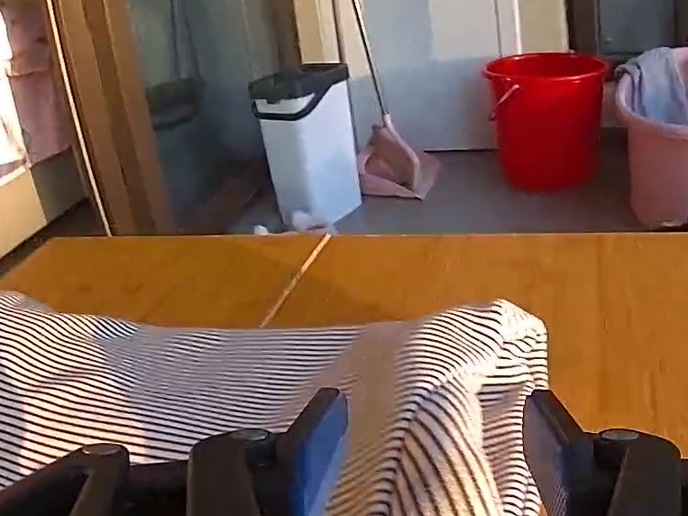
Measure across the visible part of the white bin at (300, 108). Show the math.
Actual span ≈ 22.5 cm
Edge pixels: (266, 149), (354, 140)
Apparent span = √((354 − 266)² + (149 − 140)²) = 88 px
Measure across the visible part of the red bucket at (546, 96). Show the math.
Actual span ≈ 27.1 cm
Edge pixels: (495, 121), (600, 121)
Apparent span = 600 − 495 = 105 px
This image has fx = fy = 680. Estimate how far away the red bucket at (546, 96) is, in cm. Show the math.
Depth = focal length × actual span ÷ apparent span = 680 × 27.1 ÷ 105 = 175.5 cm
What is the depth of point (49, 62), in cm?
160.6
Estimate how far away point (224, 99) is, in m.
1.887
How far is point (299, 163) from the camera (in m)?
1.589
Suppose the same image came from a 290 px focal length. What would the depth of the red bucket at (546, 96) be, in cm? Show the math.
Depth = focal length × actual span ÷ apparent span = 290 × 27.1 ÷ 105 = 74.8 cm
